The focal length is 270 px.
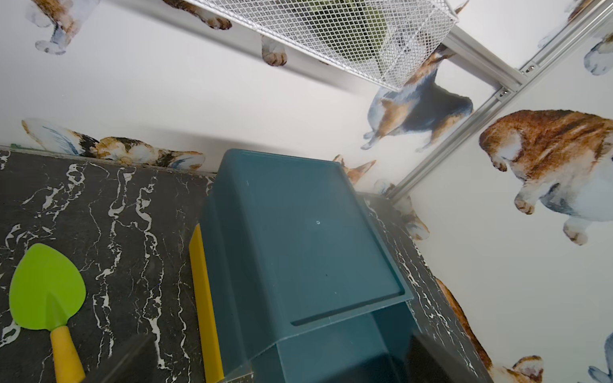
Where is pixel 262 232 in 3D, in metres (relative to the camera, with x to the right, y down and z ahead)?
(-0.045, 0.038, 0.266)

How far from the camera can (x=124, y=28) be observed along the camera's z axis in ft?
1.16

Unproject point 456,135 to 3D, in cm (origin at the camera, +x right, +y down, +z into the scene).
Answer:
(42.6, -15.1, 81.8)

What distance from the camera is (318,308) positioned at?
0.805ft

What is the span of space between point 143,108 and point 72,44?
4.72 inches

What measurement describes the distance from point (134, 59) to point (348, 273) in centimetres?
41.6

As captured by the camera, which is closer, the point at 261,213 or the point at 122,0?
the point at 261,213

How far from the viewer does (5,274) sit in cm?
29.8

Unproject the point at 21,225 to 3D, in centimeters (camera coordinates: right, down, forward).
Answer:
(-39.5, 4.3, 33.5)

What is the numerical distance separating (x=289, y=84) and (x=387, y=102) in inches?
10.00

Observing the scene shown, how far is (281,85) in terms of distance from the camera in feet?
1.68

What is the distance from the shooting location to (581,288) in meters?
0.60

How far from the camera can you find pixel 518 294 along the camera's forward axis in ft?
2.22

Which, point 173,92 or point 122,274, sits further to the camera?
point 173,92

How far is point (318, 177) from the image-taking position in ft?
1.21

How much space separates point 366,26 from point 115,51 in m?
0.35

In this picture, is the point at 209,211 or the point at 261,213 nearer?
the point at 261,213

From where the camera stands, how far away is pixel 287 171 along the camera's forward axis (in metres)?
0.34

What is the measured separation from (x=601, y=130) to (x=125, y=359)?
2.828ft

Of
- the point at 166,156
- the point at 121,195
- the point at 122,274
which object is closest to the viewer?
the point at 122,274

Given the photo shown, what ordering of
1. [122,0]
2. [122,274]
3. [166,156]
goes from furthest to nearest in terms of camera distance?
[166,156] > [122,274] > [122,0]

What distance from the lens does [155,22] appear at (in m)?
0.36

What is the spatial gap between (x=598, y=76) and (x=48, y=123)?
1.06 m
